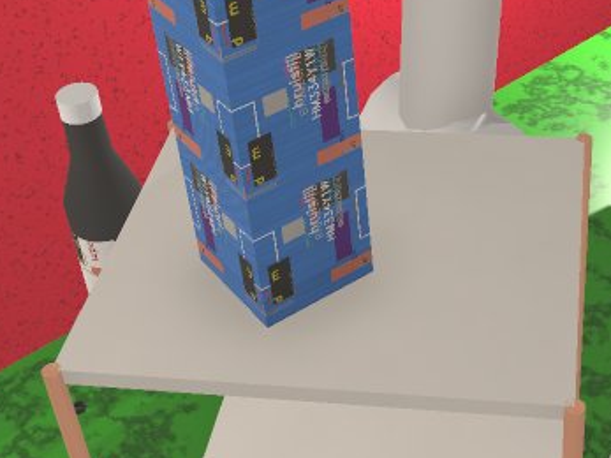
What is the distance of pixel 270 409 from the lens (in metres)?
0.927

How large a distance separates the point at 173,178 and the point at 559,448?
0.346m

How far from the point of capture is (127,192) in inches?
36.48

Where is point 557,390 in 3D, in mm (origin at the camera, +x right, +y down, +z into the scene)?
(122, 78, 582)

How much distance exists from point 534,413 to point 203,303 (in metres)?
0.188

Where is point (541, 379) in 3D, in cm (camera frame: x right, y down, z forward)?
(11.6, 7.4, 58.8)

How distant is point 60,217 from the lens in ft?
4.443

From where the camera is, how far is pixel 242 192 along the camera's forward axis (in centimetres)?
58.2

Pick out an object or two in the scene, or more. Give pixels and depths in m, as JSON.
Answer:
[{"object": "box", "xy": [263, 104], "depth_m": 0.557}]

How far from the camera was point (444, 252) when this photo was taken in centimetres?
66.8

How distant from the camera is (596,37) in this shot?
1.307 m

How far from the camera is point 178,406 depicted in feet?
3.129

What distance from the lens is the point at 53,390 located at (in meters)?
0.633
